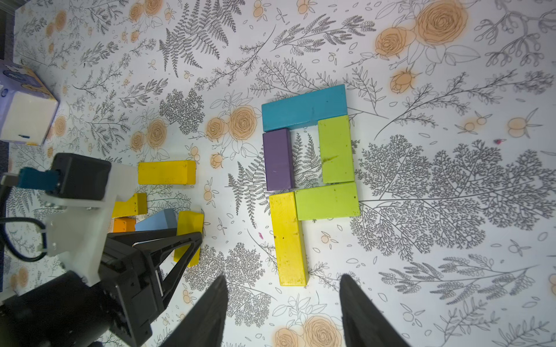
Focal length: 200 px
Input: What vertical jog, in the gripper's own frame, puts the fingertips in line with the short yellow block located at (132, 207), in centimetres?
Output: Down: 7.7 centimetres.
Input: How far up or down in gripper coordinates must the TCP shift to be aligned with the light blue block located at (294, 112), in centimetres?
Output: Up: 5.1 centimetres.
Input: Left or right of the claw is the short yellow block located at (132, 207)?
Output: Left.
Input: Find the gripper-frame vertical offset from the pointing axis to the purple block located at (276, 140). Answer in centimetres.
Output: Up: 2.5 centimetres.
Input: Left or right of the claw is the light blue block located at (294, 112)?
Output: Right.
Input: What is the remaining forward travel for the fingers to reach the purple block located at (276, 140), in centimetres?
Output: About 14.2 centimetres.
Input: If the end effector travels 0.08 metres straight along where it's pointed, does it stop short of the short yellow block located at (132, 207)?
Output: Yes.
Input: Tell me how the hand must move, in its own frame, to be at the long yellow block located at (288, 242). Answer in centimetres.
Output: Right: 0.7 centimetres, down: 6.2 centimetres and forward: 9.0 centimetres.
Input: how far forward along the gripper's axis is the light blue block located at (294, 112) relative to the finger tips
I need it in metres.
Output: About 0.149 metres.
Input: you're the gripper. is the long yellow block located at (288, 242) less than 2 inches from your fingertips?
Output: No.
